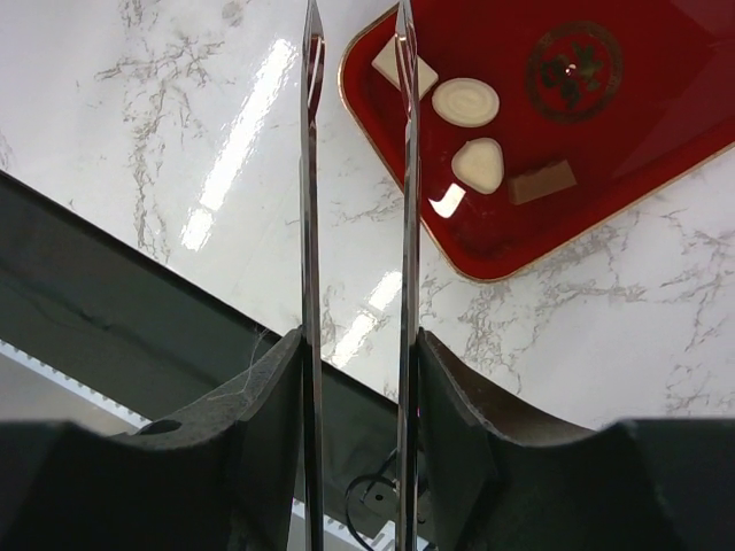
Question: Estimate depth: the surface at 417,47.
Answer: approx. 25.9 centimeters

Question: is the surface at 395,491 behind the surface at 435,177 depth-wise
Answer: yes

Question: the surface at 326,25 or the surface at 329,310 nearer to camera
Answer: the surface at 326,25

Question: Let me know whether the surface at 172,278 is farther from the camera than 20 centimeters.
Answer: yes

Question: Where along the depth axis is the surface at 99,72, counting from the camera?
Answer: approx. 28.0 centimeters

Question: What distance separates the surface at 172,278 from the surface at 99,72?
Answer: approx. 13.9 centimeters

